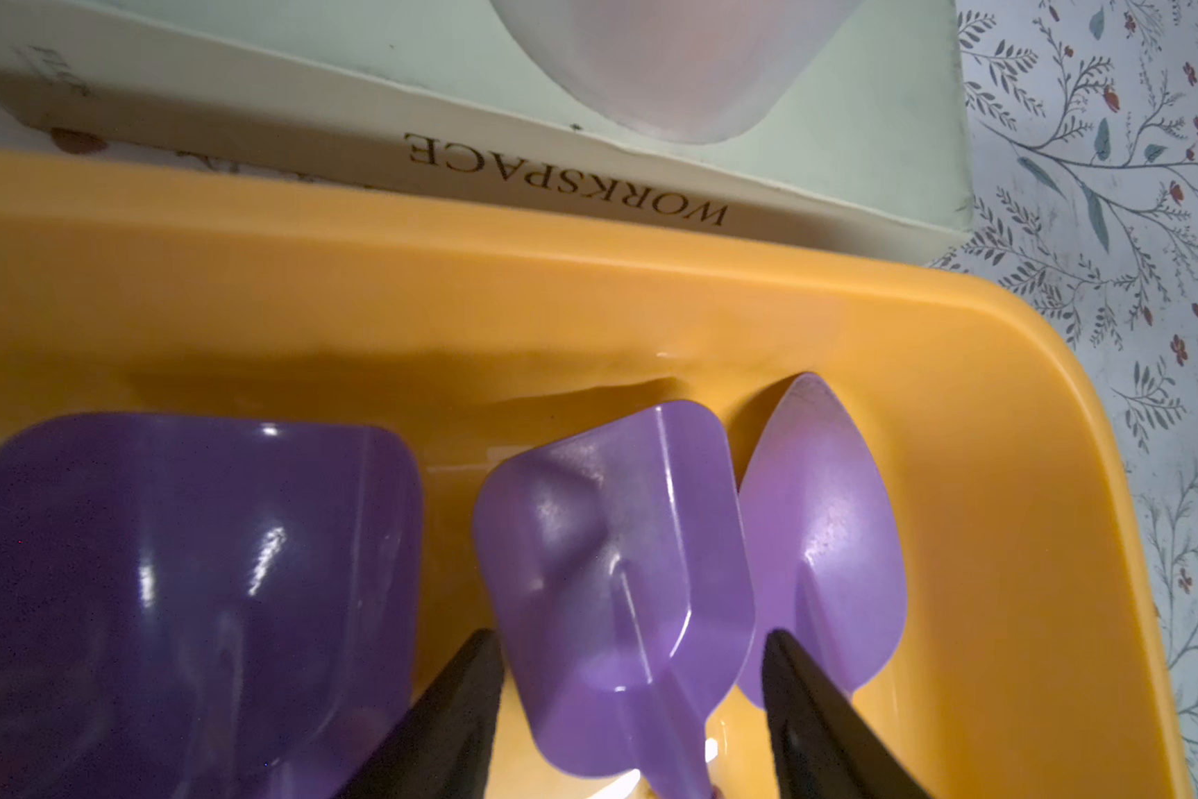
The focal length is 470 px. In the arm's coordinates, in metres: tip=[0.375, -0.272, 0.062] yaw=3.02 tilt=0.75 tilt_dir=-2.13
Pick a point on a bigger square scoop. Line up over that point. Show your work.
Bigger square scoop: pixel (194, 585)
Going straight down, the gripper lands at: (605, 630)
Error right in the picture ≈ -0.077 m
Error up in the picture ≈ 0.016 m
Picture right, in the arm's axes = (cos(yaw), sin(yaw)) = (cos(3.02), sin(3.02)) = (-0.993, 0.121)
Picture up, in the arm's axes = (-sin(yaw), cos(yaw)) = (-0.121, -0.993)
Move = error right × picture right + error up × picture up = -0.077 × (-0.993, 0.121) + 0.016 × (-0.121, -0.993) = (0.075, -0.025) m
New position = tip + move = (0.375, -0.272) + (0.075, -0.025) = (0.450, -0.297) m
Length of the move = √(0.075² + (-0.025)²) = 0.079 m
Lined up before moving (within 0.02 m)? 0.079 ≥ 0.02, so no
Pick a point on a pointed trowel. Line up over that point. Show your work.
Pointed trowel: pixel (828, 535)
Going straight down, the gripper lands at: (605, 630)
Error right in the picture ≈ 0.075 m
Error up in the picture ≈ 0.016 m
Picture right, in the arm's axes = (cos(yaw), sin(yaw)) = (cos(3.02), sin(3.02)) = (-0.993, 0.121)
Picture up, in the arm's axes = (-sin(yaw), cos(yaw)) = (-0.121, -0.993)
Move = error right × picture right + error up × picture up = 0.075 × (-0.993, 0.121) + 0.016 × (-0.121, -0.993) = (-0.076, -0.007) m
New position = tip + move = (0.375, -0.272) + (-0.076, -0.007) = (0.299, -0.279) m
Length of the move = √((-0.076)² + (-0.007)²) = 0.076 m
Lined up before moving (within 0.02 m)? 0.076 ≥ 0.02, so no
